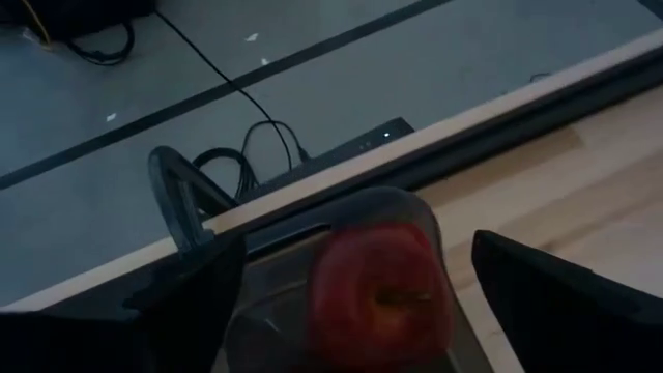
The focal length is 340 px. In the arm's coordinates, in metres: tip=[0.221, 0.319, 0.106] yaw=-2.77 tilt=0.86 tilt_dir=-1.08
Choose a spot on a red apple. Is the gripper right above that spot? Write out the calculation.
Red apple: at (382, 295)
Going straight down, the gripper lands at: (367, 264)
Error right in the image ~ 0.005 m
Error up in the image ~ -0.011 m
Image right, in the arm's axes = (cos(yaw), sin(yaw)) = (cos(-2.77), sin(-2.77)) = (-0.932, -0.363)
Image up, in the arm's axes = (-sin(yaw), cos(yaw)) = (0.363, -0.932)
Move = error right * image right + error up * image up = 0.005 * (-0.932, -0.363) + (-0.011) * (0.363, -0.932) = (-0.009, 0.008) m
Goal = tip + move = (0.221, 0.319) + (-0.009, 0.008) = (0.212, 0.327) m
Distance to move = sqrt((-0.009)**2 + 0.008**2) = 0.012 m
Lined up (within 0.02 m)? 0.012 < 0.02, so yes
